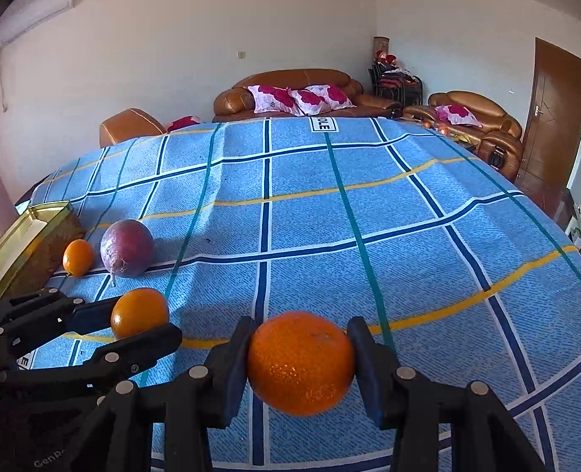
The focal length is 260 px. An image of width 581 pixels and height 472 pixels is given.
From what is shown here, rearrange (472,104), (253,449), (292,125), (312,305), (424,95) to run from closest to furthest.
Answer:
(253,449) < (312,305) < (292,125) < (472,104) < (424,95)

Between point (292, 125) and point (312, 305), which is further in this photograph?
point (292, 125)

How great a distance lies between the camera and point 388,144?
0.978 feet

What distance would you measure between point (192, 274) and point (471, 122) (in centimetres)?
324.2

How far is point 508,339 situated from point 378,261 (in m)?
0.110

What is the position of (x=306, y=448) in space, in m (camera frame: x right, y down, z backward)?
(0.007, 0.102, -0.092)

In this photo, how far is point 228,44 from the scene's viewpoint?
6.855 feet

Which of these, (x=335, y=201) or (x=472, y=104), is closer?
(x=335, y=201)

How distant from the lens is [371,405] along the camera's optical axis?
2.56 inches

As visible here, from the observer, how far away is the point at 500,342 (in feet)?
0.340

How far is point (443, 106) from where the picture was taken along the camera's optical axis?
2502 mm

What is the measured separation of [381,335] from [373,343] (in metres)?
0.059

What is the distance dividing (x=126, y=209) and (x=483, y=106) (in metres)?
3.651

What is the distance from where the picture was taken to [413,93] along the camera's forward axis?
2993mm

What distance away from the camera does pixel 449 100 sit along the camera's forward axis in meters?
2.551

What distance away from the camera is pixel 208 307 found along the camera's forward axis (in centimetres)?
16.6

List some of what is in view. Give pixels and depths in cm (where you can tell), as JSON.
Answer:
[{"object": "door", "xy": [556, 111]}, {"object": "blue checked cloth", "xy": [339, 228], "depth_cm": 21.5}, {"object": "gold tin box", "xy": [25, 241]}]

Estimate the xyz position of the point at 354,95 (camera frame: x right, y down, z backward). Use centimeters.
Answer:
(79.4, -181.8, -288.3)
